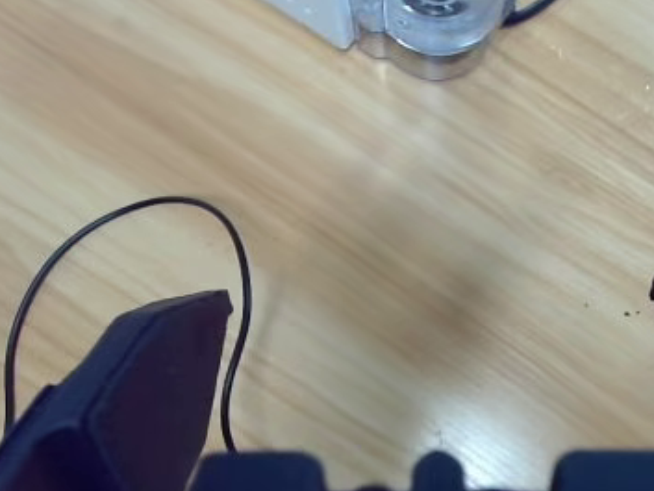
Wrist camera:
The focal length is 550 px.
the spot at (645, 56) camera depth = 31.4 centimetres
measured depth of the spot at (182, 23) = 35.7 centimetres
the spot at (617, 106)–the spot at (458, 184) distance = 10.5 centimetres
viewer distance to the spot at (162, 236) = 32.7 centimetres
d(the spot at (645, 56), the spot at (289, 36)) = 20.9 centimetres
